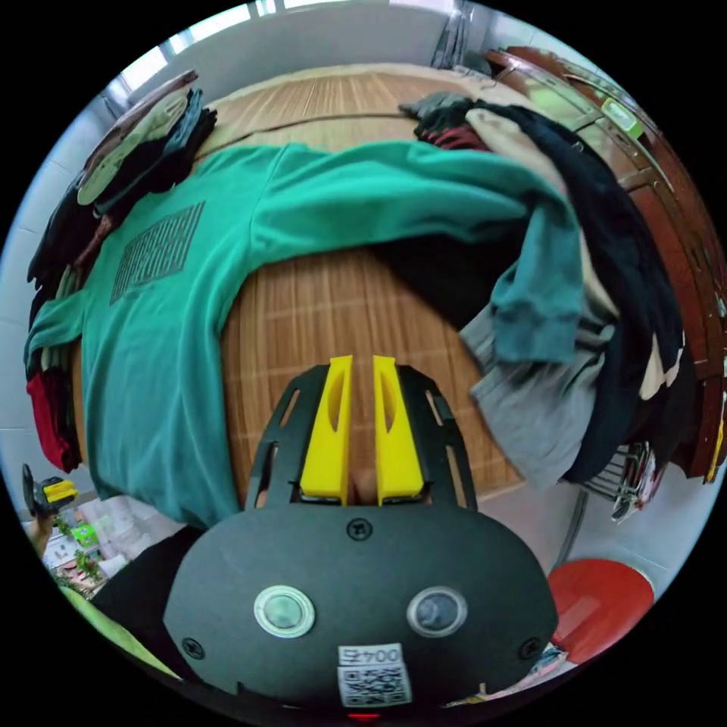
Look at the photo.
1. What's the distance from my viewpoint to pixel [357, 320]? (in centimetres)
It's about 21.7 centimetres away.
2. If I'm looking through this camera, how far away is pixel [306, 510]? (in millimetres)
Estimated at 47 millimetres.
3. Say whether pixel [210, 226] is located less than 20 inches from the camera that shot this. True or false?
true
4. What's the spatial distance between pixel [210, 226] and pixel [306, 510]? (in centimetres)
Straight line: 35.2 centimetres.
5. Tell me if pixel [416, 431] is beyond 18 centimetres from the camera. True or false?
false
